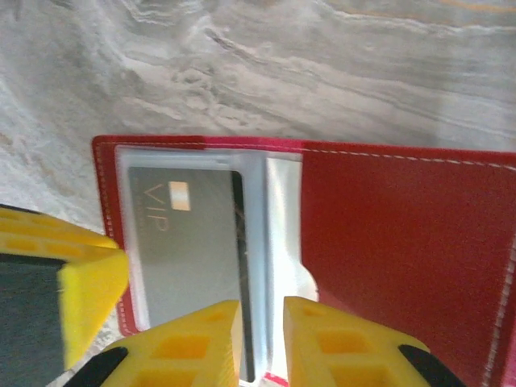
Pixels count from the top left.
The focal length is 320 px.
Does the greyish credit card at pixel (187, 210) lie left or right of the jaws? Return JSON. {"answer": "left"}
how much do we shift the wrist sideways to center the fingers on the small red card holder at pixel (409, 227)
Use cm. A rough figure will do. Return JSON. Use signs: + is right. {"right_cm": 4}
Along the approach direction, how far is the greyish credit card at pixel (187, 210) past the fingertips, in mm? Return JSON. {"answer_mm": 36}
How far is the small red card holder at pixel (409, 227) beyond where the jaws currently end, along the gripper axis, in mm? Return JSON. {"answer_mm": 11}
